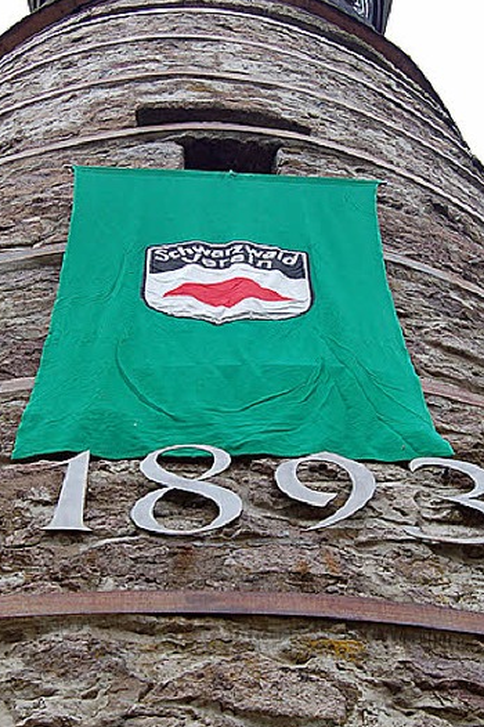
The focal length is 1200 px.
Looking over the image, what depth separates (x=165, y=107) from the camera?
622cm

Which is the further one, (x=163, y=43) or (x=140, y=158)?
(x=163, y=43)

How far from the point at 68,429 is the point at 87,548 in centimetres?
54

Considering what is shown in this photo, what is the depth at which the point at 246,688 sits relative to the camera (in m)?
2.59

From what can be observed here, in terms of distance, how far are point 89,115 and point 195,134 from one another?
65cm

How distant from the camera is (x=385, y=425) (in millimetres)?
3625

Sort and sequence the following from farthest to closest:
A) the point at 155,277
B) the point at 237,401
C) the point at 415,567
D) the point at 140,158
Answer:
the point at 140,158
the point at 155,277
the point at 237,401
the point at 415,567

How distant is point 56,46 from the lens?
7824mm

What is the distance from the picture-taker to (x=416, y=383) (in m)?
3.92

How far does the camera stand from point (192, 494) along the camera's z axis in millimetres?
3253

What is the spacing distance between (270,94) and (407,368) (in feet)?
9.67

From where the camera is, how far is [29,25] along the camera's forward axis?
8600mm

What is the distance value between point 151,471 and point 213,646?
2.39ft

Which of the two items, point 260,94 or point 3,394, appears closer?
point 3,394

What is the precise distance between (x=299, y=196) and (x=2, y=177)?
145cm

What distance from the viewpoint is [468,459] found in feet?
12.0

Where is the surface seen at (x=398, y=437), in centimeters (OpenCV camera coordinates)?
(47, 22, 358)

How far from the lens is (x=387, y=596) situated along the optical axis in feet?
9.68

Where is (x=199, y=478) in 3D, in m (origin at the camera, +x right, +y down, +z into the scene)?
(-0.12, 0.32, 3.32)

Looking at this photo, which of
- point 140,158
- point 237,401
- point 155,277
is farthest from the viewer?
point 140,158

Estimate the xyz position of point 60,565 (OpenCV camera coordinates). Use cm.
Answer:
(-45, 51, 298)

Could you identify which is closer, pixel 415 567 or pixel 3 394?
pixel 415 567

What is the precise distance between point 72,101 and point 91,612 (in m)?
4.27
